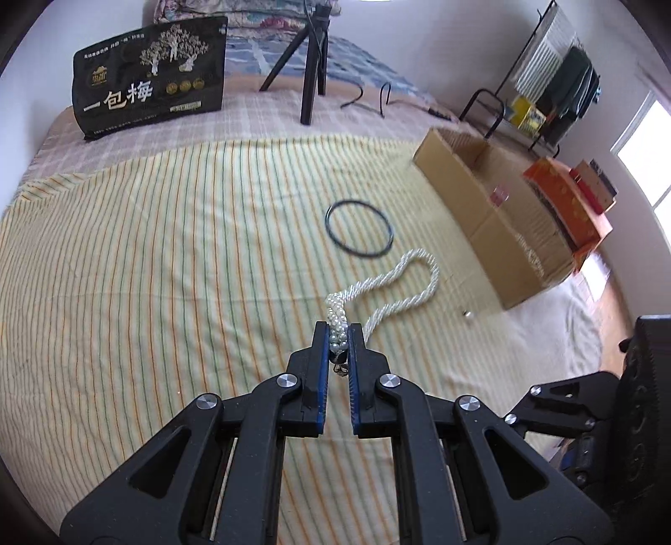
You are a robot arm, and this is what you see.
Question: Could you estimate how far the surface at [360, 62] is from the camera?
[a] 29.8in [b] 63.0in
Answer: [a]

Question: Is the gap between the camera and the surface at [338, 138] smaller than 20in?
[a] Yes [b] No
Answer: [a]

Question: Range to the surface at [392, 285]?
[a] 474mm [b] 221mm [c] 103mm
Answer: [b]

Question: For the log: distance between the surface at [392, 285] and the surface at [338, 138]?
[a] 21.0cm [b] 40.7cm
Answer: [a]

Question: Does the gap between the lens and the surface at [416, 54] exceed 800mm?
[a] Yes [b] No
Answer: [a]

